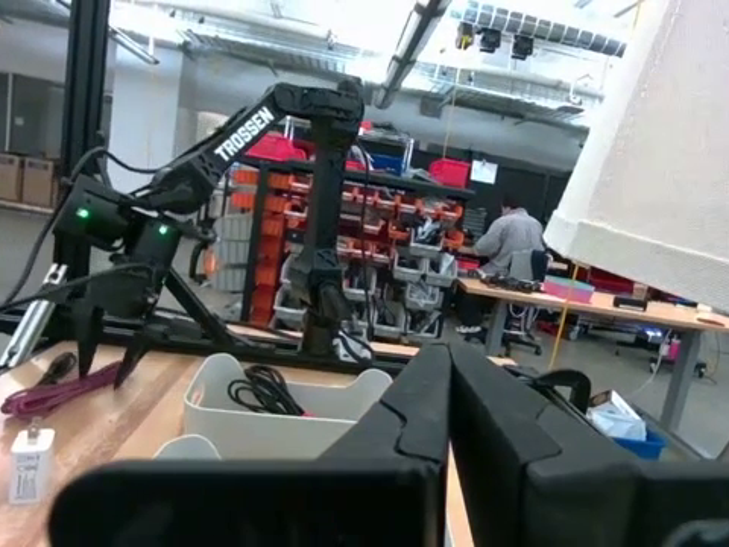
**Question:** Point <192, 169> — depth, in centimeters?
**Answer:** 63.4 cm

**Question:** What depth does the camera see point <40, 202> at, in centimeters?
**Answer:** 481.5 cm

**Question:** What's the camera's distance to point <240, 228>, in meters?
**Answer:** 2.787 m

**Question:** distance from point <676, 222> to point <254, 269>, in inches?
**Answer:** 98.0 in

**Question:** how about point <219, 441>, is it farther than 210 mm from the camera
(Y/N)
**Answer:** Y

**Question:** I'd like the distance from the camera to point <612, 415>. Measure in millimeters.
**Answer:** 2145 mm

